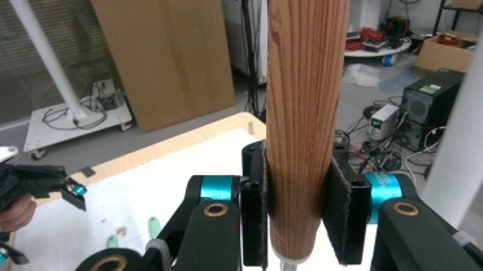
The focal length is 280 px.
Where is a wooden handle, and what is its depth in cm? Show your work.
Position in the image: (299, 129)
Edges: (268, 129), (333, 131)
Span in pixels = √((333 - 268)² + (131 - 129)²) = 65 px
Real span ≈ 1.9 cm
Distance from the camera = focal length · real span / span in pixels = 280 · 1.9 / 65 = 8.2 cm
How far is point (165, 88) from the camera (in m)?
1.905
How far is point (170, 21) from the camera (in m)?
1.715
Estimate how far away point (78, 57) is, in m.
2.172
